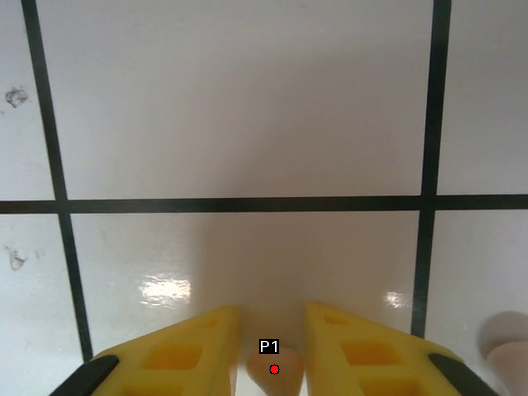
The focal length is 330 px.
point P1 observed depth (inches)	3.6
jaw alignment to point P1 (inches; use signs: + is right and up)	(0.0, -0.5)
